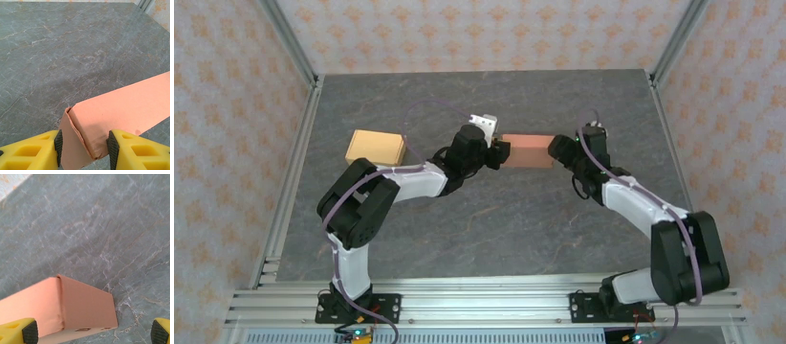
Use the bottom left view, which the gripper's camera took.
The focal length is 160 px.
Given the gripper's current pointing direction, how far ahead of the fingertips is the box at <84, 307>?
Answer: 1.6in.
